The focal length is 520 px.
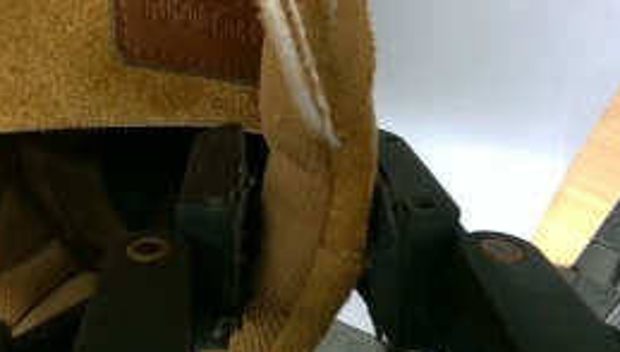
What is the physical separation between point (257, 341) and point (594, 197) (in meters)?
0.20

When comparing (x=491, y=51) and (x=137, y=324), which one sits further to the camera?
(x=491, y=51)

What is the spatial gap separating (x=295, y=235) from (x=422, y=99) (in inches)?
5.66

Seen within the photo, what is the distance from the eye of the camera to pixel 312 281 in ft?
0.29

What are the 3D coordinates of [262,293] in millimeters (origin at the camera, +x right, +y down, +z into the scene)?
(-8, 20, 91)

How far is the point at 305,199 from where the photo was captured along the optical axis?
0.09 m

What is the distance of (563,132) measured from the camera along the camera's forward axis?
0.738ft

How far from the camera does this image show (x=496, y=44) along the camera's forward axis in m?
0.21

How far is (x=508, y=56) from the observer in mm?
212

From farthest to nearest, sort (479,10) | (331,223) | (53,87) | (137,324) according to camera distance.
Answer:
(479,10)
(53,87)
(331,223)
(137,324)

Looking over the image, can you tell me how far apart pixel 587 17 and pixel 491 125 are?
0.05 meters

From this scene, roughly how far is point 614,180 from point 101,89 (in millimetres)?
210

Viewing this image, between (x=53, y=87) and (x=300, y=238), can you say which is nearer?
(x=300, y=238)

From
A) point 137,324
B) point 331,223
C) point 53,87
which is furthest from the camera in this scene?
point 53,87

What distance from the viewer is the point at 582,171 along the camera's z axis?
23.2cm

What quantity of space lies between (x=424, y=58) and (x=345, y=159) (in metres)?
0.14

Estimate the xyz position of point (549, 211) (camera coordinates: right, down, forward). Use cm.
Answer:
(10.2, 1.5, 23.9)

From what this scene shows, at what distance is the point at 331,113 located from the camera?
8.0 cm

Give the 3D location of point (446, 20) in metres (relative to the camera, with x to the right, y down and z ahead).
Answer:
(0.053, -0.061, 0.206)

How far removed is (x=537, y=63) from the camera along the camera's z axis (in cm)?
21.3

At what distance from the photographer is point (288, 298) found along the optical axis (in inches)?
3.50

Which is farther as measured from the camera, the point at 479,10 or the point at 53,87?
the point at 479,10
